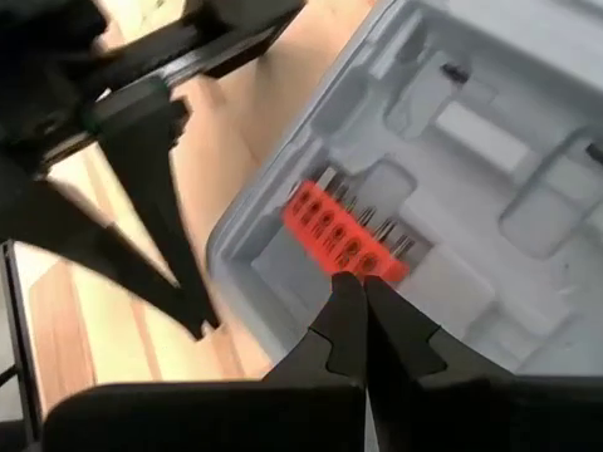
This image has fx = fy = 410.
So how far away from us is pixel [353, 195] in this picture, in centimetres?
The estimated depth of pixel [353, 195] from the camera is 14.5 cm.
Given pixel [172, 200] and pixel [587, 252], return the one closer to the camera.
Out of pixel [172, 200] and pixel [587, 252], closest to the camera is pixel [587, 252].
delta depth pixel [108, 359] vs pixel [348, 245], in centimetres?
From the viewpoint, pixel [108, 359] is farther than pixel [348, 245] by approximately 7.2 cm.
